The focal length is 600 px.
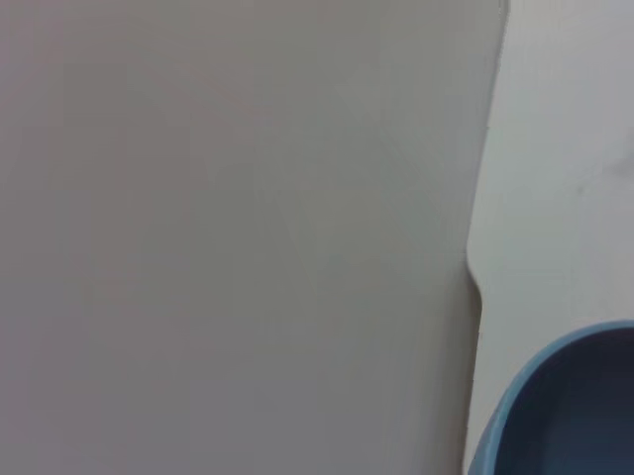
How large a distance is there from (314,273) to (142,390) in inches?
5.55

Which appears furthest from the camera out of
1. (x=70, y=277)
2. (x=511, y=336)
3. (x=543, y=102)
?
(x=543, y=102)

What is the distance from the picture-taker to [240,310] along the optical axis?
1.197ft

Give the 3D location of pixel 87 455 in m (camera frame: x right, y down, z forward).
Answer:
(-0.107, 0.104, 0.293)

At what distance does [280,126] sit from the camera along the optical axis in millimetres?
412

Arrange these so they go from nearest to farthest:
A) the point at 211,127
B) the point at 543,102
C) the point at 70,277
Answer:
the point at 70,277
the point at 211,127
the point at 543,102

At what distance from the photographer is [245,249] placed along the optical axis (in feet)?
1.229

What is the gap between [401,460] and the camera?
1.399 feet

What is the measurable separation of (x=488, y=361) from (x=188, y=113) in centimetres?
28.2

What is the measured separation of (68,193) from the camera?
1.013 feet

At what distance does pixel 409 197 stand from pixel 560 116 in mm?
153

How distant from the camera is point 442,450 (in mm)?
454

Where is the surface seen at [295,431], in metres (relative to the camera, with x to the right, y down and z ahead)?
(-0.009, 0.119, 0.374)

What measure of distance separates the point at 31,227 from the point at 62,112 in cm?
6.3

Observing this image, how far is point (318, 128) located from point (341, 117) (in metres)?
0.028

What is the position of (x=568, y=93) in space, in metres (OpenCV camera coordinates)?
(0.222, -0.127, 0.526)

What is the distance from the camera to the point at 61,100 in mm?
314

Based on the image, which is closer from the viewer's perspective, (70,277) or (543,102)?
(70,277)

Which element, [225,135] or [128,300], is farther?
[225,135]

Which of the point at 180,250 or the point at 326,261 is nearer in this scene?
the point at 180,250

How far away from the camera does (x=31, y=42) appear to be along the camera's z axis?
308 millimetres

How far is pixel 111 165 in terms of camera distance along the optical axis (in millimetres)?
326

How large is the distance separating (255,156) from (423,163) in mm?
179
